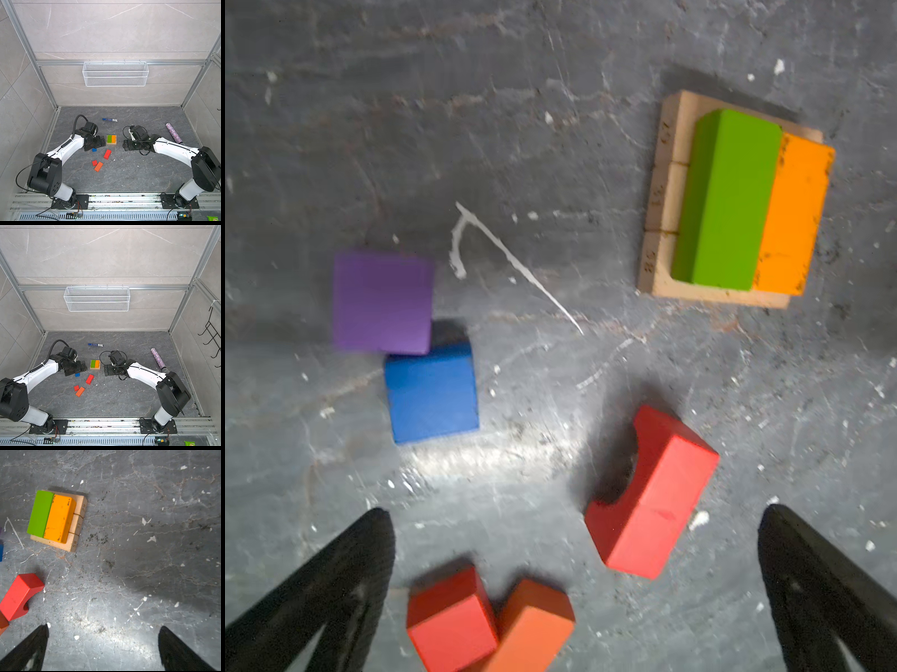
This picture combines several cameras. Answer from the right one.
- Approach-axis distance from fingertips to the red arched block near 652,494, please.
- About 49 millimeters.
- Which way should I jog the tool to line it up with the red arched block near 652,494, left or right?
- Right.
